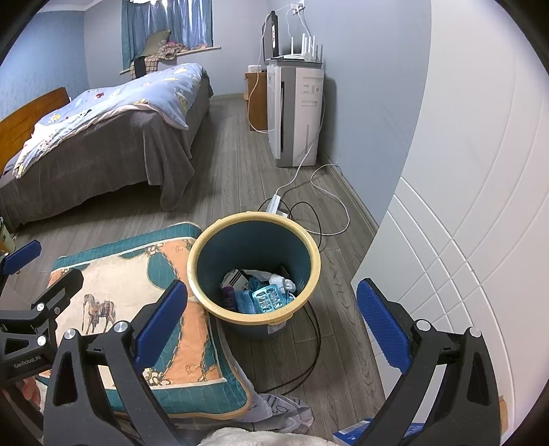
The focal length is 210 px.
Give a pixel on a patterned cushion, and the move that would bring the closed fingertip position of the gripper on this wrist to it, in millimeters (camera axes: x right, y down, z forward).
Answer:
[137, 274], offset (-300, 76, 264)

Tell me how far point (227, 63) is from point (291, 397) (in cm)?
349.0

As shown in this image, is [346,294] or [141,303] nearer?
[141,303]

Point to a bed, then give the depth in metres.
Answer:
[104, 124], 0.629 metres

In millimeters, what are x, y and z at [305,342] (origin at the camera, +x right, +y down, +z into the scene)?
(94, 323, 510)

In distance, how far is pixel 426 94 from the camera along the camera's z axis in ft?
0.742

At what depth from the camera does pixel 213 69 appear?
7.919 ft

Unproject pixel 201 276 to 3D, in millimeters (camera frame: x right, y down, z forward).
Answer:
(-144, 107, 410)

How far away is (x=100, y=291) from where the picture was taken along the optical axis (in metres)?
0.354

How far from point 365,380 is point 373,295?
0.541 meters

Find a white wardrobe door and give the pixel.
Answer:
(463, 206)

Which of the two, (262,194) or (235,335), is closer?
(235,335)

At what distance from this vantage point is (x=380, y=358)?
42.1 cm

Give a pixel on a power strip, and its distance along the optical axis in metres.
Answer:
[275, 202], 0.826 metres

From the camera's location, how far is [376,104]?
577 millimetres

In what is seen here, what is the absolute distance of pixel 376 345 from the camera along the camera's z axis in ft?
1.487

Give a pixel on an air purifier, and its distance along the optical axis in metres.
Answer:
(295, 113), 0.944 metres

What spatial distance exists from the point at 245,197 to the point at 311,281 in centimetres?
67.1

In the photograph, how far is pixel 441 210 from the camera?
25.5 centimetres

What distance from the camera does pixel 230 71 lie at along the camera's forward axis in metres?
2.481

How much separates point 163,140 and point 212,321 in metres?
0.746

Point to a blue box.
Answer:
[353, 432]

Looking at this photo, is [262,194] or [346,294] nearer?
[346,294]
